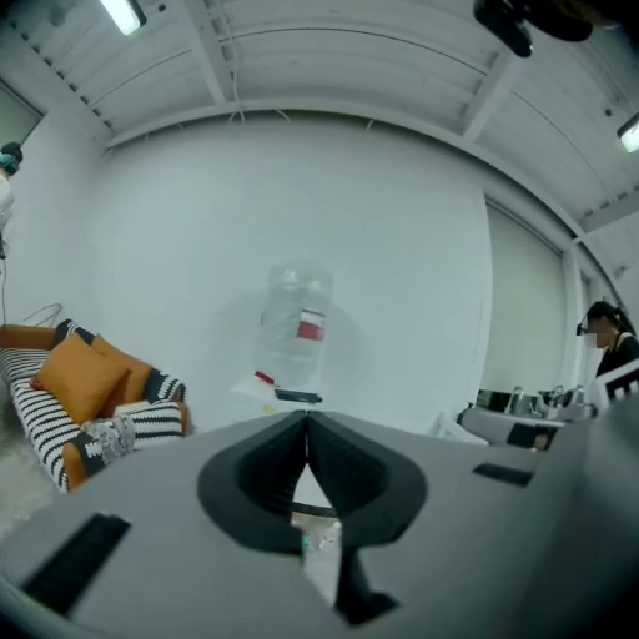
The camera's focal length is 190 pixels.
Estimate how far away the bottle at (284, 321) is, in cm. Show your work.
True size ≈ 24.4 cm
Endpoints: (260, 317), (323, 329)
Apparent size = √((323 - 260)² + (329 - 317)²) = 64 px
Distance from the camera = focal length · true size / apparent size = 190 · 24.4 / 64 = 72.4 cm
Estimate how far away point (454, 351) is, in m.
0.852
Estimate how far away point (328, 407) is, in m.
0.860
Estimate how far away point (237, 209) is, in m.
1.000
